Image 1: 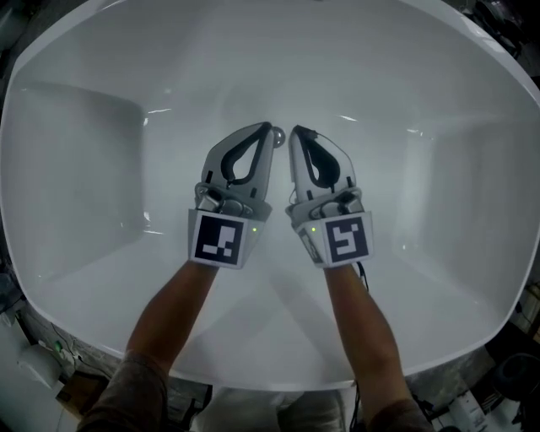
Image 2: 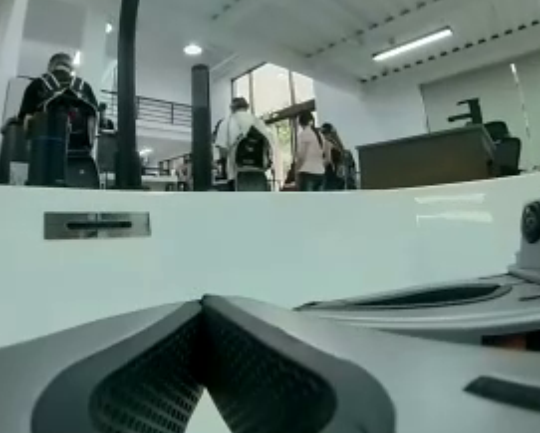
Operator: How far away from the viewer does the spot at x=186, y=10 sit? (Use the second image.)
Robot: 2.93 m
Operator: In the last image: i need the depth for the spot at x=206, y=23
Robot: 3.17 m
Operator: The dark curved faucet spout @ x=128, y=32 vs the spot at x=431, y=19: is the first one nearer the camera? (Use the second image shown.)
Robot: yes
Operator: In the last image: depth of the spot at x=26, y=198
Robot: 0.23 m
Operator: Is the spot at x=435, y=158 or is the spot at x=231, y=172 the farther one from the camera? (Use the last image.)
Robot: the spot at x=231, y=172
